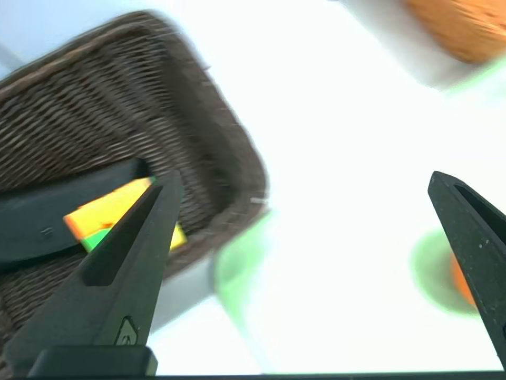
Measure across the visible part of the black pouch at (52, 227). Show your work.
Physical span ≈ 6.3 cm
Opposite edges: (42, 184), (60, 256)
Span in pixels = √((60 - 42)² + (256 - 184)²) = 74 px
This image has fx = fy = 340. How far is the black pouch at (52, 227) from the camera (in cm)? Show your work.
Depth = focal length · physical span / span in pixels = 340 · 6.3 / 74 = 28.9 cm
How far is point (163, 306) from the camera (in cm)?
30.8
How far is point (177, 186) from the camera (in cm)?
11.9
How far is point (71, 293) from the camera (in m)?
0.07
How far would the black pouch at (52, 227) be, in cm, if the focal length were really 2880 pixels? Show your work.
Depth = focal length · physical span / span in pixels = 2880 · 6.3 / 74 = 245.2 cm
